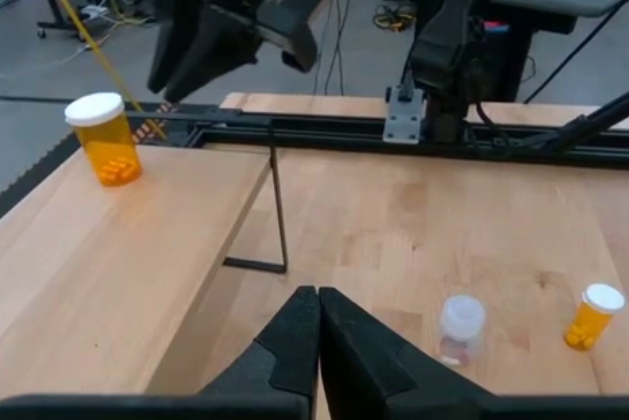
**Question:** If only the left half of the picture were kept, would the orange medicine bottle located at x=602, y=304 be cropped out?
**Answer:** yes

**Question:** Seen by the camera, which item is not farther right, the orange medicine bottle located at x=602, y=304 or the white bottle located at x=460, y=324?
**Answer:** the white bottle

